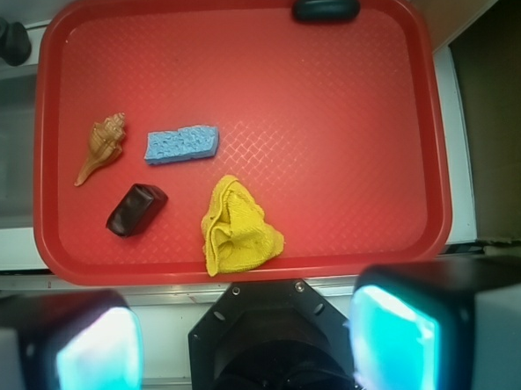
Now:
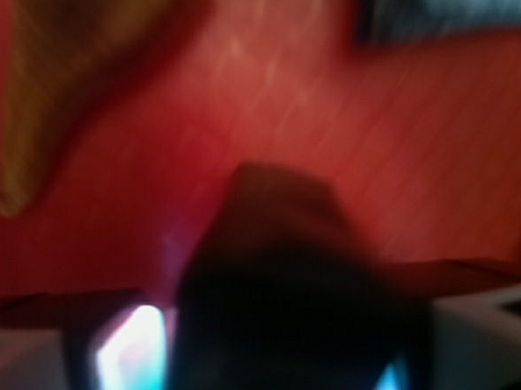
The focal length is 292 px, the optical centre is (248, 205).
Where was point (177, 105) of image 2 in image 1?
[119, 170]
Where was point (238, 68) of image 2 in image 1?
[131, 165]
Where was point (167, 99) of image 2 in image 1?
[118, 168]
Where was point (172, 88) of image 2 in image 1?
[119, 166]
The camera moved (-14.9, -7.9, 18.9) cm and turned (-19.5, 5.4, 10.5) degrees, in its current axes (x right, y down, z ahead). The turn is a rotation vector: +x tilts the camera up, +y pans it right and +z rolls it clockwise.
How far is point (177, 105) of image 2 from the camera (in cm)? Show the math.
In image 1: (119, 170)
Lens distortion: small
Corrected for the turn = (119, 170) rotated by (19.5, -5.4, -10.5) degrees = (55, 88)
Shift in x = 55 - 177 = -122 px
Pixels from centre = 55 - 248 = -193 px
Depth = (focal length × move right - pixels from centre × move ahead) / shift = (292 × (-14.9) - (-193) × 18.9) / (-122) = (-4350.8 - (-3647.7)) / (-122) = -703.1 / (-122) = 5.8 cm
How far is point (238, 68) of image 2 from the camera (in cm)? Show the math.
In image 1: (131, 165)
Lens distortion: small
Corrected for the turn = (131, 165) rotated by (19.5, -5.4, -10.5) degrees = (67, 80)
Shift in x = 67 - 238 = -171 px
Pixels from centre = 67 - 248 = -181 px
Depth = (focal length × move right - pixels from centre × move ahead) / shift = (292 × (-14.9) - (-181) × 18.9) / (-171) = (-4350.8 - (-3420.9)) / (-171) = -929.9 / (-171) = 5.4 cm
